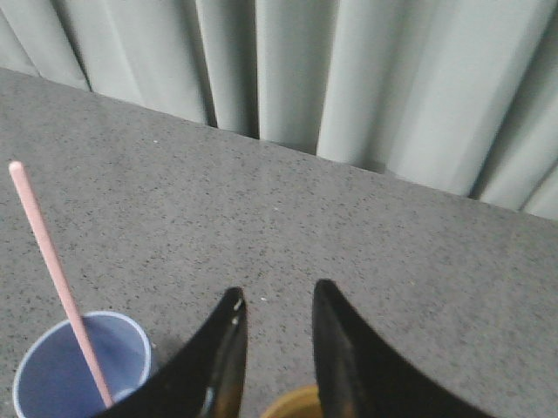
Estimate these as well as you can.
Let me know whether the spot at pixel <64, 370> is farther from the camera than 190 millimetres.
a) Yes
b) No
a

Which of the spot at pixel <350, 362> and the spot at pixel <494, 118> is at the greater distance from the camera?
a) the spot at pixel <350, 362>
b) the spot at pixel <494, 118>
b

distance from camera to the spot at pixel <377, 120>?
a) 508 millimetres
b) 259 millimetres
a

